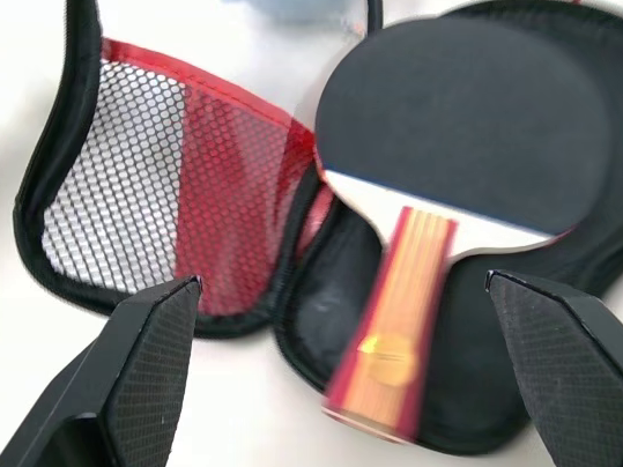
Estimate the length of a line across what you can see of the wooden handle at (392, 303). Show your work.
True span ≈ 9.0 cm
Edges: (367, 431), (412, 207)
Apparent span = √((412 − 367)² + (431 − 207)²) = 228 px
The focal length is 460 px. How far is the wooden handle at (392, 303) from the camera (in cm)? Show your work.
Depth = focal length × true span / apparent span = 460 × 9.0 / 228 = 18.2 cm
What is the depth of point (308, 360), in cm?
18.8
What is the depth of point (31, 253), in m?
0.192
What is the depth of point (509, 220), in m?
0.194
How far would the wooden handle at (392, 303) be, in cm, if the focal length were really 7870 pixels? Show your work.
Depth = focal length × true span / apparent span = 7870 × 9.0 / 228 = 310.7 cm
